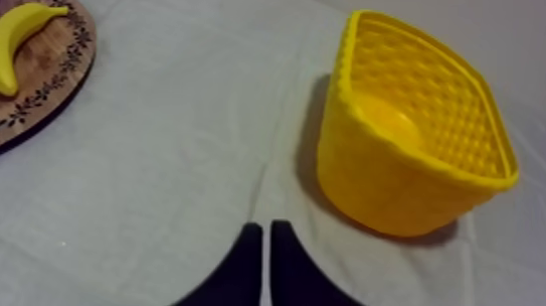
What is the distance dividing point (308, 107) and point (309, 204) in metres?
0.131

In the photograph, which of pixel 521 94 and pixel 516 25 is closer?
pixel 516 25

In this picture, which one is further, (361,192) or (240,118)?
(240,118)

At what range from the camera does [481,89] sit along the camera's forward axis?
389mm

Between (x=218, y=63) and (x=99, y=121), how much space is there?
0.520 feet

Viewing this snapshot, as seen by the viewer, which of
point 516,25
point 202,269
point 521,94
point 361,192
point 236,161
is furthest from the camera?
point 521,94

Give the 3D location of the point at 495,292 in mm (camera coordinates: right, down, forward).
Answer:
(223, 142, 330)

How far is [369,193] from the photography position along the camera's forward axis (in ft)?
0.972

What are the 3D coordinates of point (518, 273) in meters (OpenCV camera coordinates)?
(0.270, 0.135, 0.356)

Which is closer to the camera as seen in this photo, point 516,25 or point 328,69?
point 328,69

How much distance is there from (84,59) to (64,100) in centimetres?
5.7

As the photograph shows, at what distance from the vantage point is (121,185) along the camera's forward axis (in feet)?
0.961

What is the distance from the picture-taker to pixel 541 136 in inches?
23.33

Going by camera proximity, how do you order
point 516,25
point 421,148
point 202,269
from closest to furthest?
1. point 202,269
2. point 421,148
3. point 516,25

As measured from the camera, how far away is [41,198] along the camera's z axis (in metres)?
0.260

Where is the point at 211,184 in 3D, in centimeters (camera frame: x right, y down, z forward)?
(-5.1, 2.6, 32.1)

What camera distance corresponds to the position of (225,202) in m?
0.314

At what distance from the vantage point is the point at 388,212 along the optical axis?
12.01 inches

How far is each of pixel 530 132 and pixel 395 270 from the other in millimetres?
463

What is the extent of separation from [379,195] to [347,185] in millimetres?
27

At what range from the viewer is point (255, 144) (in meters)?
0.368

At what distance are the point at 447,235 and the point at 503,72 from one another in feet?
1.378

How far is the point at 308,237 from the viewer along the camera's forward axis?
0.315m
